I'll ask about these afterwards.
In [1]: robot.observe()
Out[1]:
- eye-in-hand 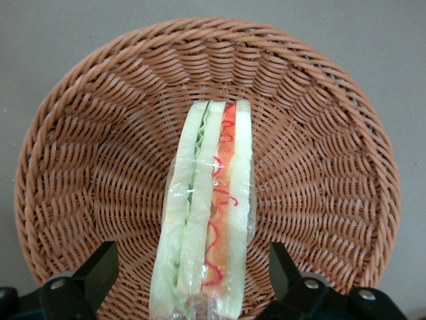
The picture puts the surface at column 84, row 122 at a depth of 0.204 m.
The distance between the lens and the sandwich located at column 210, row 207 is 0.150 m.
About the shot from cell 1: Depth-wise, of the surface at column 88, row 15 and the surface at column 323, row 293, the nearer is the surface at column 323, row 293.
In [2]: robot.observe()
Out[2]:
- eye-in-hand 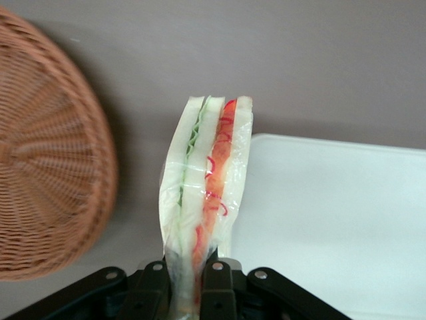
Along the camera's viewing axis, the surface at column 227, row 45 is 0.272 m out.
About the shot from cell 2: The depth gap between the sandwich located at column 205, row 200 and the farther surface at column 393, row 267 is 0.205 m.
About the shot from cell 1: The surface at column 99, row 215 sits 0.241 m from the camera.
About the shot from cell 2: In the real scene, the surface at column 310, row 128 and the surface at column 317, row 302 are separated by 0.235 m, point to point.
